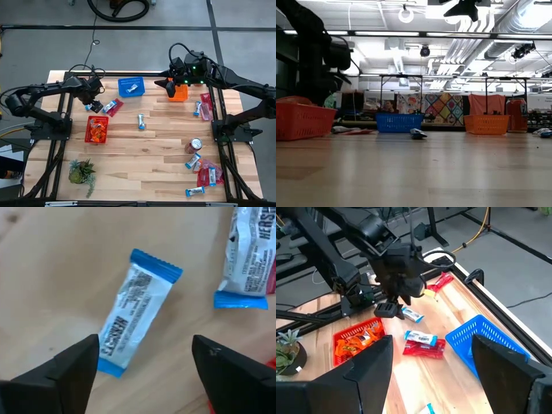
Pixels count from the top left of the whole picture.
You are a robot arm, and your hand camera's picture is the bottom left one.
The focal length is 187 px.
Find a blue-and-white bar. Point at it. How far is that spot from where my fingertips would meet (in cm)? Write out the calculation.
Where the fingertips would meet: pixel (148, 344), depth ≈ 11.0 cm
Blue-and-white bar: pixel (133, 311), depth ≈ 11.8 cm
Forward = object depth - fingertip depth = 11.8 - 11.0 = 0.8 cm
Right of the fingertips ≈ -0.9 cm
Down from the fingertips ≈ -1.9 cm
Distance = sqrt(forward^2 + right^2 + down^2) = sqrt(0.8^2 + (-0.9)^2 + (-1.9)^2) = 2.2 cm
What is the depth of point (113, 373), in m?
0.13
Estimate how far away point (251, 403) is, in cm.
6.2
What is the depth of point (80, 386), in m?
0.08
